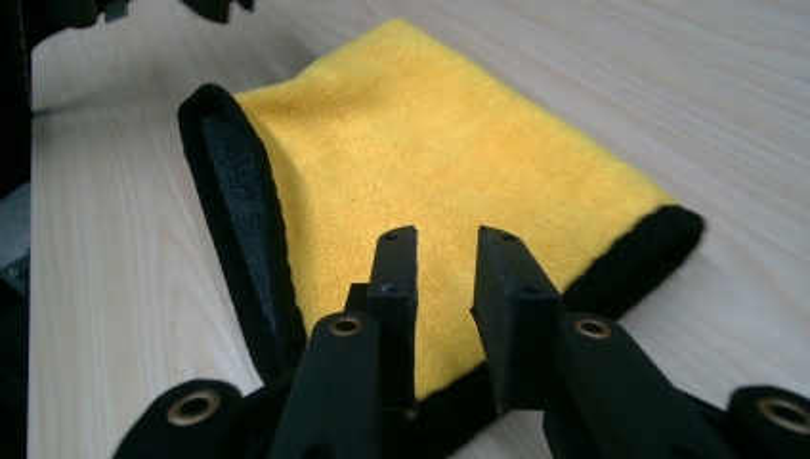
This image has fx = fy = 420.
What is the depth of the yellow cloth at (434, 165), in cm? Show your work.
Physical size: about 13.6 cm
Edges: (295, 282), (518, 96)
Apparent size = sqrt((518 - 295)^2 + (282 - 96)^2) = 290 px
Distance from the camera = focal length * physical size / apparent size = 420 * 13.6 / 290 = 19.7 cm
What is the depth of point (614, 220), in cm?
15.3
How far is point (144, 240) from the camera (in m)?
0.213
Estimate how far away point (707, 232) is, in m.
0.153
